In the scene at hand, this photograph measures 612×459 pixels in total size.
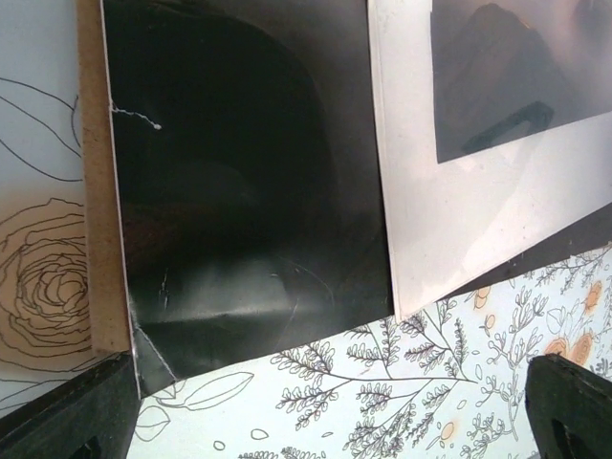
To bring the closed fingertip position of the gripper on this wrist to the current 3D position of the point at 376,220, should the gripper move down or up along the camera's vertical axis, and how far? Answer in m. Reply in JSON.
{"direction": "up", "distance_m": 0.037}

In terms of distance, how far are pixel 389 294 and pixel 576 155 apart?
12.5 centimetres

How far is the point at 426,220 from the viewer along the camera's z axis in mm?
142

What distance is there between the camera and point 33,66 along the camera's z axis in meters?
0.078

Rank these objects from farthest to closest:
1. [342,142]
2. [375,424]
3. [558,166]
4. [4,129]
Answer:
[558,166] > [375,424] > [342,142] > [4,129]

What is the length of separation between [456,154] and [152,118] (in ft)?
0.333

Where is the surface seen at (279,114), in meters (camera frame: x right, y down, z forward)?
(-0.006, -0.029, 0.104)

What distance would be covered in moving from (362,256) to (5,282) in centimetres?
9.0

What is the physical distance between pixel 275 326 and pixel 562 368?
7.1 centimetres

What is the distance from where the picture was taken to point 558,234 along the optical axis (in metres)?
0.197

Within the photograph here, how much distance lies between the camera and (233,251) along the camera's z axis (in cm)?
10.5

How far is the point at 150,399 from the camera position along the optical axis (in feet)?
0.343

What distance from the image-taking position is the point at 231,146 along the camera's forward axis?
9.9cm

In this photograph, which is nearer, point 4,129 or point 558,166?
point 4,129

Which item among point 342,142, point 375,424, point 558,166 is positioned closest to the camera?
point 342,142

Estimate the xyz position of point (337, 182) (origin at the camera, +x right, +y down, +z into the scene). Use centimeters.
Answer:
(0.9, -1.3, 11.8)

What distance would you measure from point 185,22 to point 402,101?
0.066 meters

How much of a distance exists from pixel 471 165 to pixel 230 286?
0.098 metres

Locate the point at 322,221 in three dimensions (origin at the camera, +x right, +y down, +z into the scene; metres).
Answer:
(0.005, -0.002, 0.118)

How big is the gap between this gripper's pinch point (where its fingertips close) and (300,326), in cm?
2.9

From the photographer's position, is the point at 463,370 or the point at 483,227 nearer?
the point at 483,227

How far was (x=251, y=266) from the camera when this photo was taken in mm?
109

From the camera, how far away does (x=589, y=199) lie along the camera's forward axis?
0.207m

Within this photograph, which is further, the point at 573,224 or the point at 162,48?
the point at 573,224

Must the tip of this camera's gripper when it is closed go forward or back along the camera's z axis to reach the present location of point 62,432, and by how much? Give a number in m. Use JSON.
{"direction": "back", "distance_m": 0.023}

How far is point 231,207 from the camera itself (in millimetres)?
102

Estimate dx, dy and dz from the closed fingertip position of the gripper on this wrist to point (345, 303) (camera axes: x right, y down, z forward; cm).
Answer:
(0.7, -1.1, 3.5)
